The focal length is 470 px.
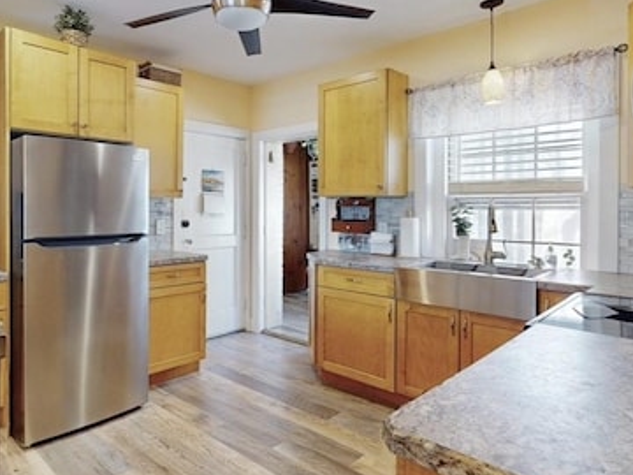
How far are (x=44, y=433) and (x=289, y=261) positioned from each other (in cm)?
442

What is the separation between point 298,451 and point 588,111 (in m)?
2.42

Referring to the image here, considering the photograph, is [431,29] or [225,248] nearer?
[431,29]

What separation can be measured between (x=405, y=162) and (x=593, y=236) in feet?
3.94

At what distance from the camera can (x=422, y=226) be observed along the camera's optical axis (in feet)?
11.6

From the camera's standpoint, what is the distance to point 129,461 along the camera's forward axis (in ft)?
7.29

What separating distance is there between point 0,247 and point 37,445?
1.08 metres

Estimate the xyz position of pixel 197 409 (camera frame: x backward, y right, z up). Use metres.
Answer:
(-2.86, -0.75, -1.07)

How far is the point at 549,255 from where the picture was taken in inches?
125

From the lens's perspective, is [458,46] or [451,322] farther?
[458,46]

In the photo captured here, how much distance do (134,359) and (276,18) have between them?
7.76ft

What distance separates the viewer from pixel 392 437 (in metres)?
0.70

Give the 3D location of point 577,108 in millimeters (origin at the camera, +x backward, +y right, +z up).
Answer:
(-2859, 1423, 730)

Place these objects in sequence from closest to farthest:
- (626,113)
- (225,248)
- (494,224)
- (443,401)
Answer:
(443,401)
(626,113)
(494,224)
(225,248)

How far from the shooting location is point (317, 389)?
10.8 feet

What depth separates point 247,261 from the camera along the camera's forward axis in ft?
15.1

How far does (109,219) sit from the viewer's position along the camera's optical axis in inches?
99.7

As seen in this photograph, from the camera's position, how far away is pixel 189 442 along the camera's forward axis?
2450 mm

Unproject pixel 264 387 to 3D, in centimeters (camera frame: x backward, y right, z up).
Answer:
(-325, -38, -104)

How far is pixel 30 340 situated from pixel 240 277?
8.07 feet

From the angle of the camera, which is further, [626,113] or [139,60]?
[139,60]

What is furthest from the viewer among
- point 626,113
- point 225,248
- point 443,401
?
point 225,248

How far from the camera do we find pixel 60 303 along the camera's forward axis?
2.34m
